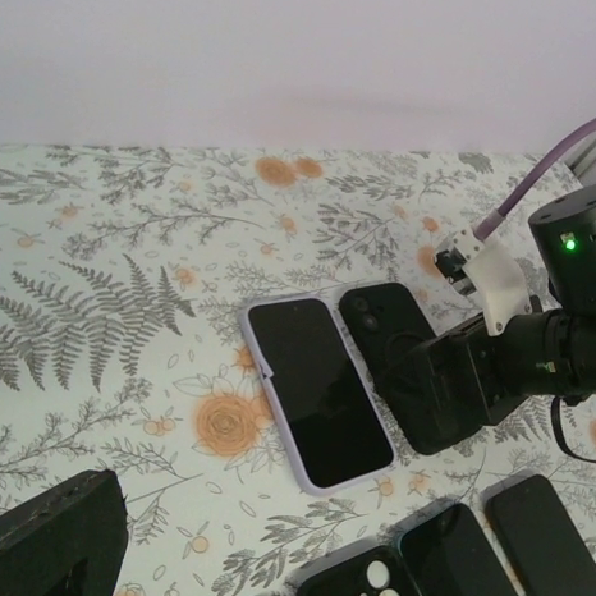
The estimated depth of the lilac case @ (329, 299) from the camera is 47cm.
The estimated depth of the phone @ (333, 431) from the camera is 39cm.
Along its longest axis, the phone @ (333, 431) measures 15cm.
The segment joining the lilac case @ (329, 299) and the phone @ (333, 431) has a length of 13cm.
